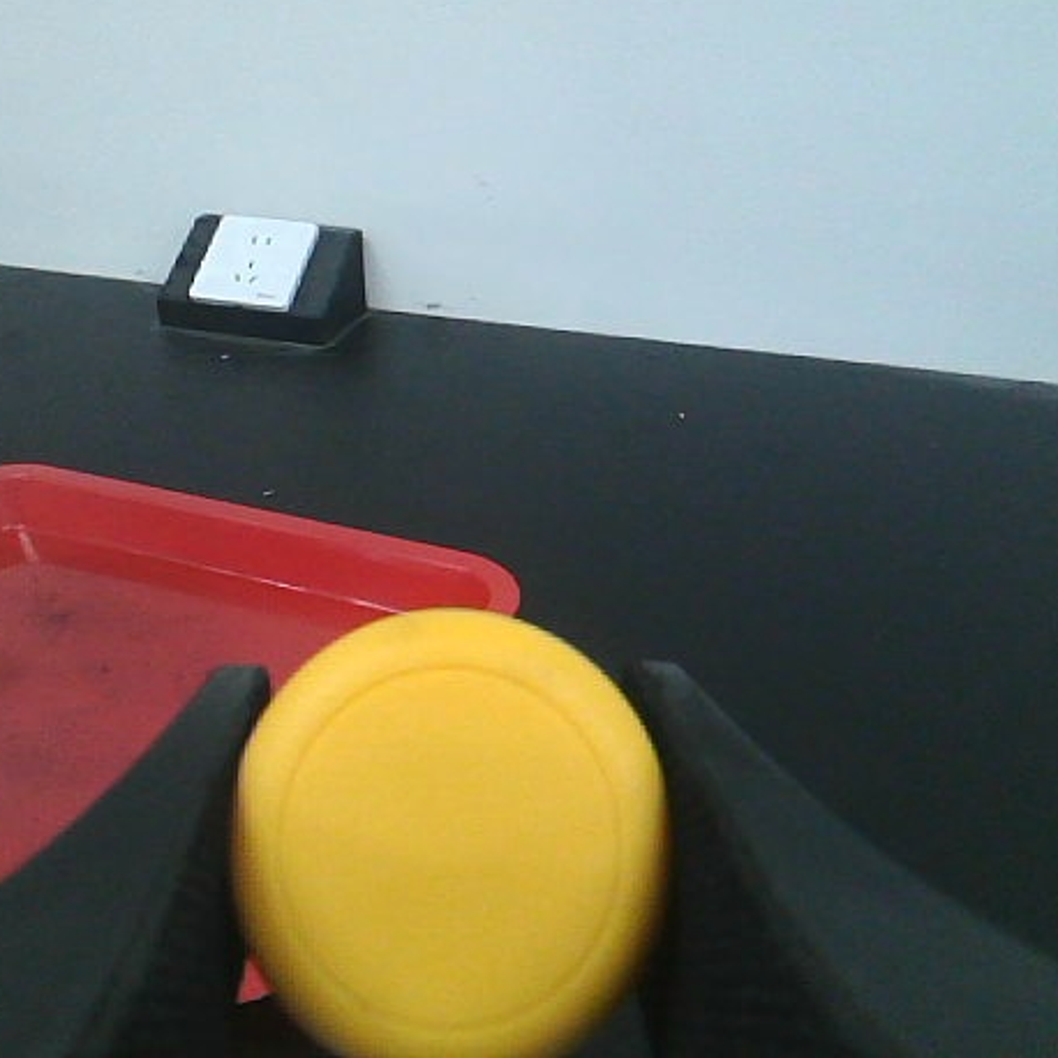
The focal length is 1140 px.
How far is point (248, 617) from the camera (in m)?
0.577
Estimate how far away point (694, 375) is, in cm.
83.5
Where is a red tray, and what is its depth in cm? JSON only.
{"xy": [63, 606], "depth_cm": 58.7}
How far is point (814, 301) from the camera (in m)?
0.844
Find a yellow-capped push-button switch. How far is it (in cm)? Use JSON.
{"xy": [453, 809], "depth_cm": 9.7}
